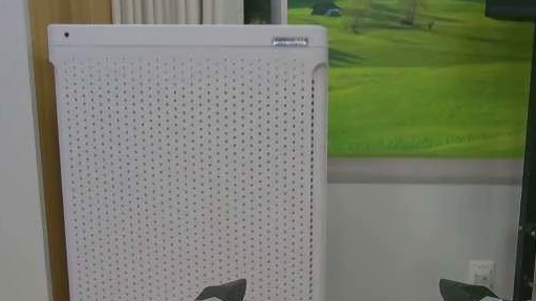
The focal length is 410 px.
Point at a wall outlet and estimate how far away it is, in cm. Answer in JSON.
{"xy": [480, 270], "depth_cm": 139.0}
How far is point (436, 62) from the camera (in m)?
1.310
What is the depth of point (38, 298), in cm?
93.7
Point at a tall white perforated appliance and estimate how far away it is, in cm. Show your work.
Location: (191, 126)
Edge pixels: (66, 231), (324, 231)
Span in pixels = 324 - 66 = 258 px
True span ~ 55.8 cm
Depth = focal length * true span / span in pixels = 410 * 55.8 / 258 = 88.7 cm
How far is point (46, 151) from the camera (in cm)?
91.3
